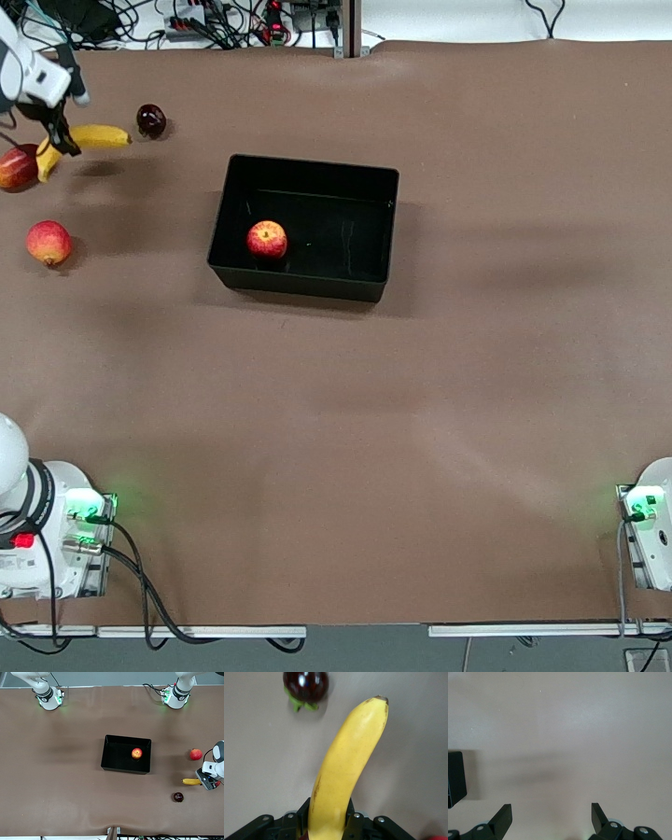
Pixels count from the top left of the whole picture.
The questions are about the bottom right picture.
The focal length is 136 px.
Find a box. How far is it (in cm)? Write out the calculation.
Location: (455, 777)
Opposite edges: (457, 751), (457, 802)
Span in pixels = 802 - 751 = 51 px
Physical span: about 22.4 cm
Distance = focal length * physical span / span in pixels = 136 * 22.4 / 51 = 59.7 cm
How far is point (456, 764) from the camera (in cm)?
58.2
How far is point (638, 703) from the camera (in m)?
0.560
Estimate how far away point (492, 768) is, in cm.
64.0
